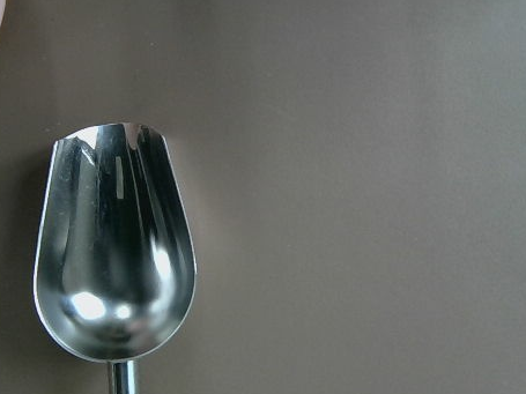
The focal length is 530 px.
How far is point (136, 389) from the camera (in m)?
0.33
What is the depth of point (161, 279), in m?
0.33
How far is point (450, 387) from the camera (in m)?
0.36
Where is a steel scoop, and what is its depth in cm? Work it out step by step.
Pixel: (115, 273)
Endpoints: (34, 288), (188, 307)
Apparent size = sqrt((188 - 34)**2 + (307 - 288)**2) = 155 px
Actual size ~ 9.4 cm
Depth = focal length * actual size / apparent size = 530 * 9.4 / 155 = 32.1 cm
